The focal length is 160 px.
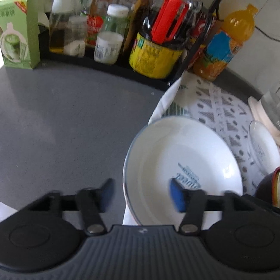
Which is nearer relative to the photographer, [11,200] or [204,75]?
[11,200]

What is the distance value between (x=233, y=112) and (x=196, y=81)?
0.462ft

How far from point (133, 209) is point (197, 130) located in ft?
0.57

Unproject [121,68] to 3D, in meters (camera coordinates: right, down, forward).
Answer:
(-0.039, -0.148, 0.309)

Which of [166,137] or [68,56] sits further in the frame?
[68,56]

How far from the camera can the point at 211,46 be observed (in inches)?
13.78

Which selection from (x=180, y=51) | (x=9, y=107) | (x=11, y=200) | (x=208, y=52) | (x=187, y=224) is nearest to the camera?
(x=187, y=224)

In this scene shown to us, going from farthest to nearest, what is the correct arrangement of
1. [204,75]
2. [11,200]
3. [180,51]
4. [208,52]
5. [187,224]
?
1. [204,75]
2. [208,52]
3. [180,51]
4. [11,200]
5. [187,224]

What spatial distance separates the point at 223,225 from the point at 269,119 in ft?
1.69

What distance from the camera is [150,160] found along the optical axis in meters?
0.24

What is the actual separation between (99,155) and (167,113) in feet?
0.51

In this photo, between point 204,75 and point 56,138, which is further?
point 204,75

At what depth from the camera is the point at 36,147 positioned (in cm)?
20.6

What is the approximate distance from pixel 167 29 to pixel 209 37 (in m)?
0.20

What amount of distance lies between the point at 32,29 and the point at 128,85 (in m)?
0.24

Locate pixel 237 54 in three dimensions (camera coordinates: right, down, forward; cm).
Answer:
(32.1, -28.7, 40.5)

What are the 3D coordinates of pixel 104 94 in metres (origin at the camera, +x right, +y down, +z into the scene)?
(-0.068, -0.086, 0.290)

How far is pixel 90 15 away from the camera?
0.25 metres

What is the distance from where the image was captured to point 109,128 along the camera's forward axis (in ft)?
0.85

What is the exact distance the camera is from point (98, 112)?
26.8 centimetres

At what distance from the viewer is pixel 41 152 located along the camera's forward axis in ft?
0.68

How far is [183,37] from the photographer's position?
248mm

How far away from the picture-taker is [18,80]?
0.806ft
